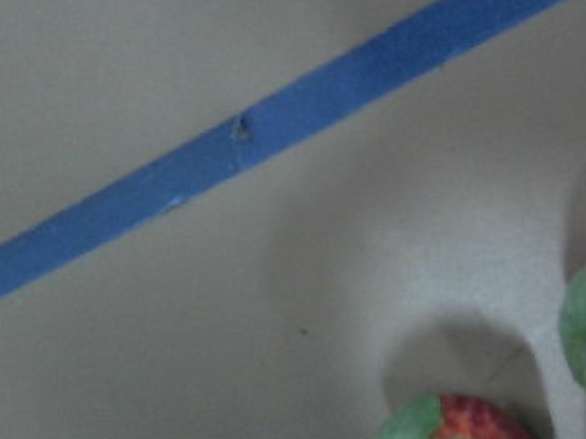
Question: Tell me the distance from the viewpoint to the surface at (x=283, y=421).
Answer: About 0.166 m.

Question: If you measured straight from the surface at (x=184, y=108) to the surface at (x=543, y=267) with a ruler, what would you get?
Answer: About 0.073 m.

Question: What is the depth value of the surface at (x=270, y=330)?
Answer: About 0.158 m.

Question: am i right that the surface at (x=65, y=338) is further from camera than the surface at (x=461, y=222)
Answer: Yes.

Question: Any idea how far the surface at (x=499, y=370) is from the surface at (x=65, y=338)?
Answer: About 0.092 m.

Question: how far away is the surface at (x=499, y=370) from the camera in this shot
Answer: About 0.149 m.

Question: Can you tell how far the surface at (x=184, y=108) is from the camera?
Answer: About 0.145 m.

